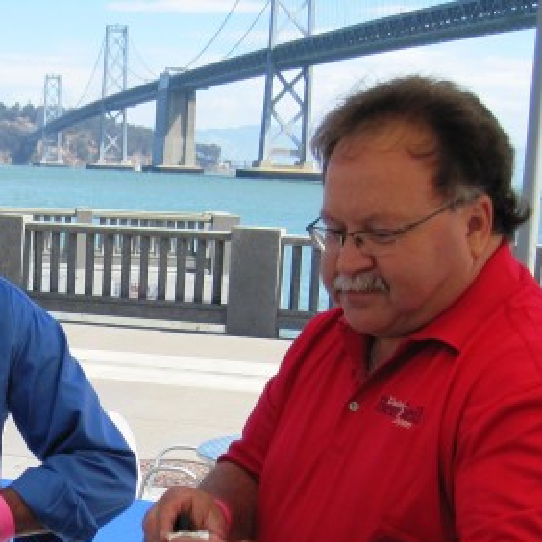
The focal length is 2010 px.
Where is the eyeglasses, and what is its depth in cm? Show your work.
Position in the image: (369, 235)
Edge pixels: (316, 243), (466, 200)
Size in the image = √((466 - 316)² + (243 - 200)²) = 156 px
Physical size ≈ 17.9 cm
Distance from the camera = focal length · physical size / size in the image = 2010 · 17.9 / 156 = 230.6 cm
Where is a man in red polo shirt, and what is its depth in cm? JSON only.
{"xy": [427, 504], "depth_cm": 224.5}
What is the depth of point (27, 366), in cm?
296.2
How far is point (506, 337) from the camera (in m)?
2.21
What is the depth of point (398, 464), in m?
2.28
